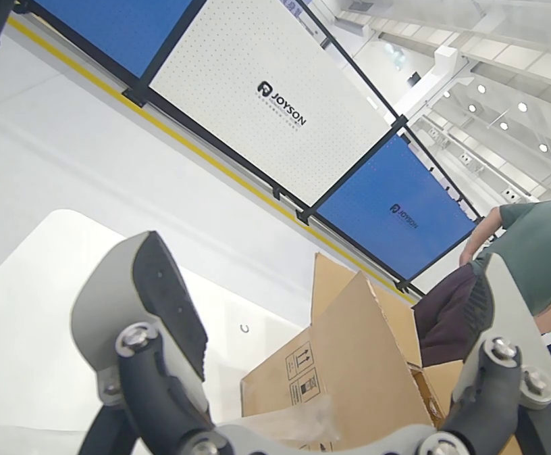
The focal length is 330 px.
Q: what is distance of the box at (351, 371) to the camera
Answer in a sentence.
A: From where the picture was taken, the box at (351, 371) is about 0.33 meters away.
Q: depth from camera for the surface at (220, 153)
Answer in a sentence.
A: The surface at (220, 153) lies at roughly 2.52 meters from the camera.
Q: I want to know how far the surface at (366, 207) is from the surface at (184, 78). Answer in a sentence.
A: The real-world distance between the surface at (366, 207) and the surface at (184, 78) is approximately 1.70 meters.
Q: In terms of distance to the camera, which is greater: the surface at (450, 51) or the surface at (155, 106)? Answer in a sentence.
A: Seen from the camera, of the surface at (450, 51) and the surface at (155, 106) the further one is the surface at (450, 51).
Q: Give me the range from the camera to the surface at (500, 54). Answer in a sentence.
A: The distance between the lens and the surface at (500, 54) is 5.10 meters.
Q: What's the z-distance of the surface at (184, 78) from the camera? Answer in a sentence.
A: The surface at (184, 78) is at a depth of 2.14 meters.
